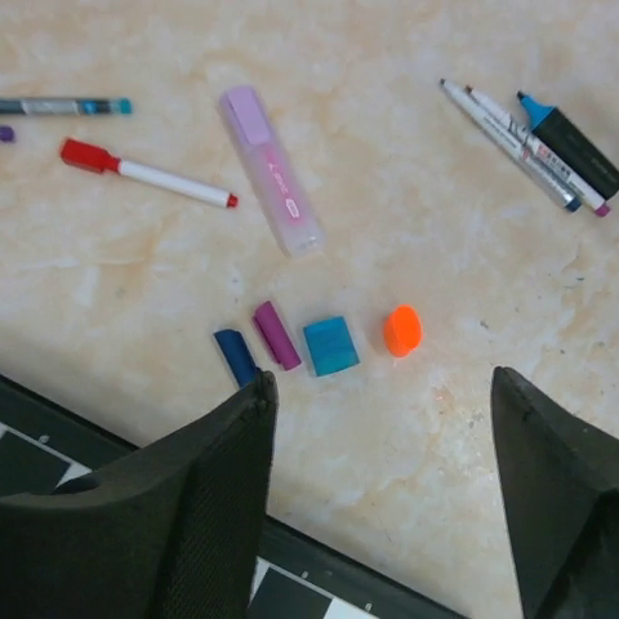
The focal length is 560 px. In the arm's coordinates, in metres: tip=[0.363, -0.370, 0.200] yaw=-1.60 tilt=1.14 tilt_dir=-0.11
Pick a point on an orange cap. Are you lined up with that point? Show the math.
Orange cap: pixel (404, 334)
Spot straight below the gripper: (331, 424)
Gap right in the image ≈ 0.038 m
Gap up in the image ≈ 0.049 m
Image right, in the arm's axes = (cos(yaw), sin(yaw)) = (cos(-1.60), sin(-1.60)) = (-0.029, -1.000)
Image up, in the arm's axes = (-sin(yaw), cos(yaw)) = (1.000, -0.029)
Move = gap right × image right + gap up × image up = 0.038 × (-0.029, -1.000) + 0.049 × (1.000, -0.029) = (0.048, -0.039) m
Target = tip + move = (0.363, -0.370) + (0.048, -0.039) = (0.411, -0.409) m
Distance to move = √(0.048² + (-0.039)²) = 0.062 m
Lined up (within 0.02 m)? 0.062 ≥ 0.02, so no
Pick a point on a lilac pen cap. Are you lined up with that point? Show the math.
Lilac pen cap: pixel (267, 321)
Spot straight below the gripper: (331, 424)
Gap right in the image ≈ -0.041 m
Gap up in the image ≈ 0.057 m
Image right, in the arm's axes = (cos(yaw), sin(yaw)) = (cos(-1.60), sin(-1.60)) = (-0.029, -1.000)
Image up, in the arm's axes = (-sin(yaw), cos(yaw)) = (1.000, -0.029)
Move = gap right × image right + gap up × image up = -0.041 × (-0.029, -1.000) + 0.057 × (1.000, -0.029) = (0.058, 0.039) m
Target = tip + move = (0.363, -0.370) + (0.058, 0.039) = (0.421, -0.331) m
Distance to move = √(0.058² + 0.039²) = 0.070 m
Lined up (within 0.02 m)? 0.070 ≥ 0.02, so no
